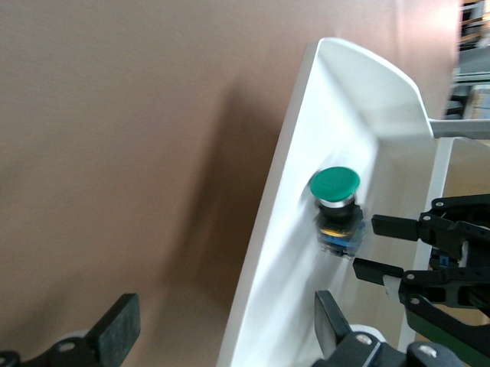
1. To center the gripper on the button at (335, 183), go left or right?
Right.
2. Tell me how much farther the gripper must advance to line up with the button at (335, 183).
Roughly 3.2 inches.
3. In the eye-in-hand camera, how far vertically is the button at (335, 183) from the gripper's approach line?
2.3 inches up.
